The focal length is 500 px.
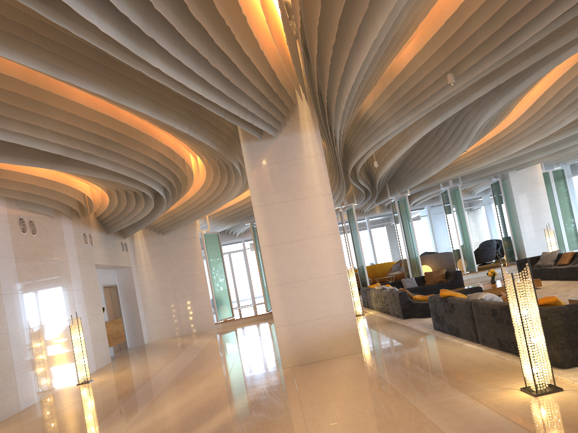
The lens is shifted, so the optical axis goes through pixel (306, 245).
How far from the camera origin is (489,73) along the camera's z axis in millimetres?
6591

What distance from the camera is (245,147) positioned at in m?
7.76

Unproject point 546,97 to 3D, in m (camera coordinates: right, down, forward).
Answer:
(4.83, -2.98, 10.07)

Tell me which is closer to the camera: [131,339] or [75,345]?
[75,345]

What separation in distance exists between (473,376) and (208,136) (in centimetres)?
486

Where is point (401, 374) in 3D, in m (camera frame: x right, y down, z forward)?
(1.11, 1.50, 5.85)

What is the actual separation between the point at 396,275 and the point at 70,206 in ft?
43.8

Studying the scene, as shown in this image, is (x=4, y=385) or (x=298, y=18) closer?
(x=298, y=18)

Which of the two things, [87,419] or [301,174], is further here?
[301,174]

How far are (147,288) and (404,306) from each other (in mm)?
10108

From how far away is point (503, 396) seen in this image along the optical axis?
4.36m

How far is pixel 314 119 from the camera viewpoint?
787 cm

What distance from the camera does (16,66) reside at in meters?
5.23

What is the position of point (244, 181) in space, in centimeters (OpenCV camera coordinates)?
(-140, -145, 1134)

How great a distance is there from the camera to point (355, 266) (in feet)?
82.7

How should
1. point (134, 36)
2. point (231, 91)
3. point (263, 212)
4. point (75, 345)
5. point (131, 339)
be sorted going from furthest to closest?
point (131, 339) → point (75, 345) → point (263, 212) → point (231, 91) → point (134, 36)

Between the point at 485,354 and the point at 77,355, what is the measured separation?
7900 mm

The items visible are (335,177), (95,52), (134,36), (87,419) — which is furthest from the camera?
(335,177)

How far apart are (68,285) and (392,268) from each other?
1376 cm

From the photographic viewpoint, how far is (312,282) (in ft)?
25.3

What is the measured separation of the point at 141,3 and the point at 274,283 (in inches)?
174

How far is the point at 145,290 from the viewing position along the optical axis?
56.3 feet

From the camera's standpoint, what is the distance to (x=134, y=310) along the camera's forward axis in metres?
16.5
